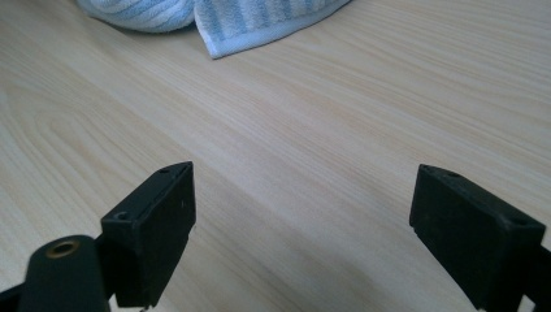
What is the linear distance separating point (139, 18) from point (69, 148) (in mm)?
106

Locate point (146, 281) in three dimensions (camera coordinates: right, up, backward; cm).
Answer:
(-3.0, -3.0, -6.6)

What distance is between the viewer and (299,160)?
0.16 m

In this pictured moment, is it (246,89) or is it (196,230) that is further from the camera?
(246,89)

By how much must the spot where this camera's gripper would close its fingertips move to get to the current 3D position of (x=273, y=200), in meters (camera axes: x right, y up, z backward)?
(-0.010, -0.017, -0.033)

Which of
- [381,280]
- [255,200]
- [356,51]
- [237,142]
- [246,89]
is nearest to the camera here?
[381,280]

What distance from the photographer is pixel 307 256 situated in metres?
0.13

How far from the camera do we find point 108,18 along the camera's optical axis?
21.0 cm

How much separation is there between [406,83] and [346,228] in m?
0.12

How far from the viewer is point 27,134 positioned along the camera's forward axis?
17.2 centimetres

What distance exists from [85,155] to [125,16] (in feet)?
0.36

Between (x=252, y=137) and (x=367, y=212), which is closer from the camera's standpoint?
(x=367, y=212)

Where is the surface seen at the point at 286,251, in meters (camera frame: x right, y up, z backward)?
(0.005, -0.045, -0.131)

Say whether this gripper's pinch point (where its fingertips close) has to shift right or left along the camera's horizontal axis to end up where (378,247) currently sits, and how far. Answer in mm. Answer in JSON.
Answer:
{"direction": "right", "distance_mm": 40}

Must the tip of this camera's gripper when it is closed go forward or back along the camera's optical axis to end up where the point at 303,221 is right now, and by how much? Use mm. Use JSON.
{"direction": "forward", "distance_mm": 27}

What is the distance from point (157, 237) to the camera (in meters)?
0.07

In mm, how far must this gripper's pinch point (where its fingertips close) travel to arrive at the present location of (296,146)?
54

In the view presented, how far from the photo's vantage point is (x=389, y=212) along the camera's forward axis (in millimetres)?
141

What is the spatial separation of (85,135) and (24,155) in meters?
0.03

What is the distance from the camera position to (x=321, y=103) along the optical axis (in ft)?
0.60

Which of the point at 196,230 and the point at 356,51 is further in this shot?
the point at 356,51

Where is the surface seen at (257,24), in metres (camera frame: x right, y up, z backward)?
(-0.013, 0.099, -0.212)

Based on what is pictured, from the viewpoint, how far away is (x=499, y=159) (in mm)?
158

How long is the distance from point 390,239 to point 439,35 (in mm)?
179

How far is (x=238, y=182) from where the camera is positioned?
152mm

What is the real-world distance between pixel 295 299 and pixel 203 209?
61mm

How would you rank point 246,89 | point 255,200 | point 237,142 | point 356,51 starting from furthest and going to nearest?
point 356,51 > point 246,89 > point 237,142 > point 255,200
